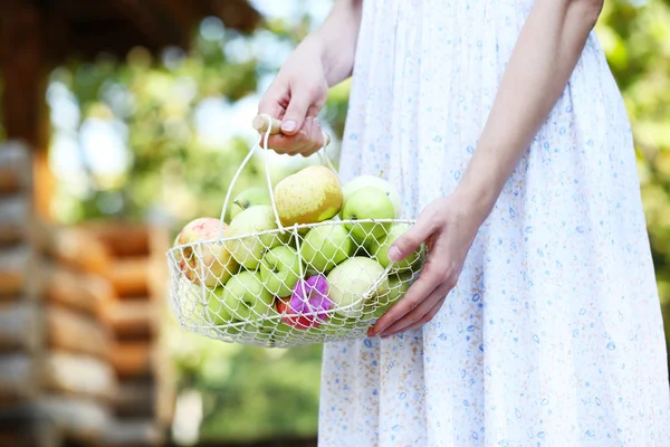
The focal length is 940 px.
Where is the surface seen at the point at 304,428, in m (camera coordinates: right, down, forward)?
(-0.47, 3.15, 14.44)

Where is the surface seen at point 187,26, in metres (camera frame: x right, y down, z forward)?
(-0.92, -1.23, 5.85)

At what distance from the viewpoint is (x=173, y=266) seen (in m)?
1.34

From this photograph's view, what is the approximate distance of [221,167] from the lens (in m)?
11.3

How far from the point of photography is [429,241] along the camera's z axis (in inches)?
47.9

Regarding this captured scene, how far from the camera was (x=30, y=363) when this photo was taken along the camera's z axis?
485 cm

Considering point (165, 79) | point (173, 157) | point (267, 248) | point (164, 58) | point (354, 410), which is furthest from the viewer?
point (165, 79)

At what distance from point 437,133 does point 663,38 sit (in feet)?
15.4

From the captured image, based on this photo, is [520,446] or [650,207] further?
[650,207]

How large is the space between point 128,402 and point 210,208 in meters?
8.24

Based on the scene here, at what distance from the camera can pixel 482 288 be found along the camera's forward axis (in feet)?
4.47

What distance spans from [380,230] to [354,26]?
573mm

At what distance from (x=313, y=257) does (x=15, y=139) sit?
4.78 metres

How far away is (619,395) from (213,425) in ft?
51.6

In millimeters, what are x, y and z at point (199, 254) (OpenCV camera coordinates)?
(-180, 41, 1249)

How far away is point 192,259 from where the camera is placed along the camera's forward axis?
1.32 m

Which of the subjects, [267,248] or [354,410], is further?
[354,410]

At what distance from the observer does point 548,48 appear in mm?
1311

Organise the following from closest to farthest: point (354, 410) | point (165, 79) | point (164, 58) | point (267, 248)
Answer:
point (267, 248) → point (354, 410) → point (164, 58) → point (165, 79)

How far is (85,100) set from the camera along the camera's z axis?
1520 centimetres

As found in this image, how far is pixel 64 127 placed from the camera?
16.9 metres

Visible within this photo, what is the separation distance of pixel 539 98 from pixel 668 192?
16.2ft

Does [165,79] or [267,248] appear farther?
[165,79]
